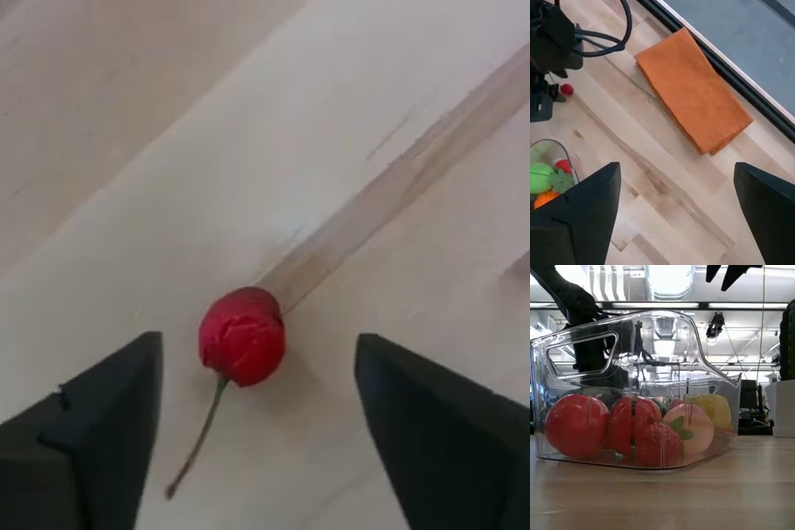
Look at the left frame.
Current distance from fingertips to the small red cherry at pixel 241,338? Reply in plain English.
Close to 0.6 cm.
